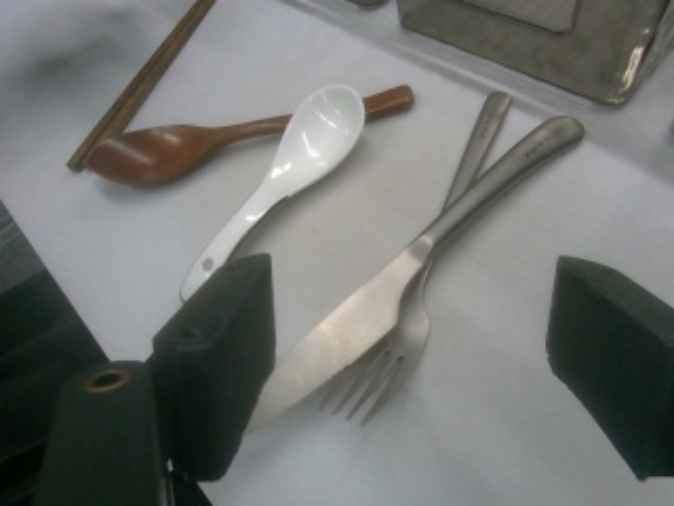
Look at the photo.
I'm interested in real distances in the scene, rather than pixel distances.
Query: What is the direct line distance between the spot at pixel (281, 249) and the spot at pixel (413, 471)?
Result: 11.4 cm.
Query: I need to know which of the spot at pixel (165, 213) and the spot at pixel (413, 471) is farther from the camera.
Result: The spot at pixel (165, 213).
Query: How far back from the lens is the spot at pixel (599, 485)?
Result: 14.6 cm.
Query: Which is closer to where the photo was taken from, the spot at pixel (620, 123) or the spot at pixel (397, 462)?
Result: The spot at pixel (397, 462).
